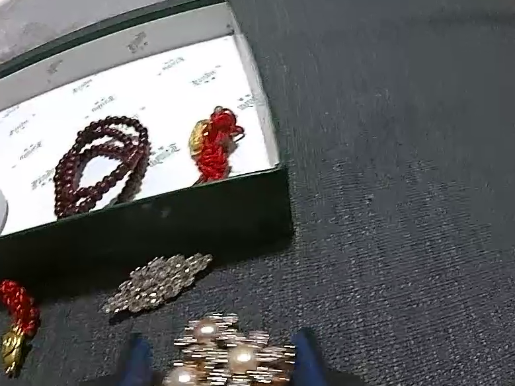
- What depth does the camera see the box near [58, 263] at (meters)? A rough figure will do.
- ~0.16 m
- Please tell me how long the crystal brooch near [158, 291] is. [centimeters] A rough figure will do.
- ~4 cm
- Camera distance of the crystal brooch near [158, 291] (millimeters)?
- ~149 mm
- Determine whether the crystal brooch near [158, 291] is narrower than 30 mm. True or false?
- true
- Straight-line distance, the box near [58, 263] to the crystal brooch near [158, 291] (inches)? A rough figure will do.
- ~2 in
